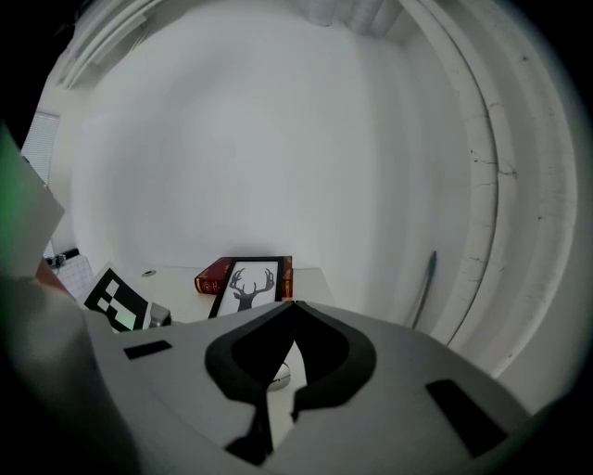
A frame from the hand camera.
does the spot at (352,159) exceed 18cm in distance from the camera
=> Yes
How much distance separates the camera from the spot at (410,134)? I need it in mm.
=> 406mm
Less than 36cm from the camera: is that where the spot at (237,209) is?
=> No
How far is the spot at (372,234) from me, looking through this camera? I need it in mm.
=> 489mm
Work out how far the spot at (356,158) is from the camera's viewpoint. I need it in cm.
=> 43.1cm
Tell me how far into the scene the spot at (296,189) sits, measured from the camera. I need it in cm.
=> 44.9cm
